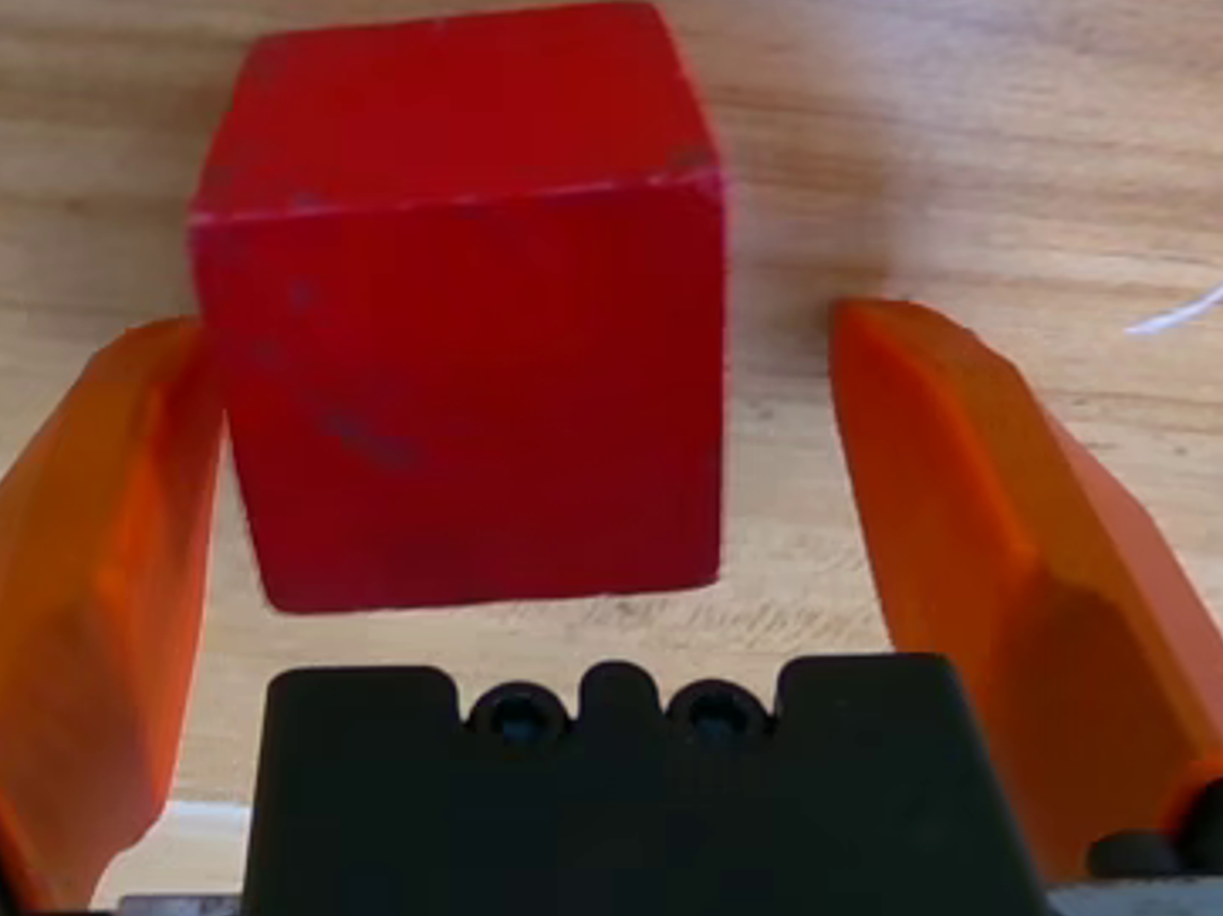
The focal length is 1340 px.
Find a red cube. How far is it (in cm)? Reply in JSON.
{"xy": [461, 224], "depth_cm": 9.7}
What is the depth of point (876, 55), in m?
0.13
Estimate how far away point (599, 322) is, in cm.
10.1
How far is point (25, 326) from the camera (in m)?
0.15
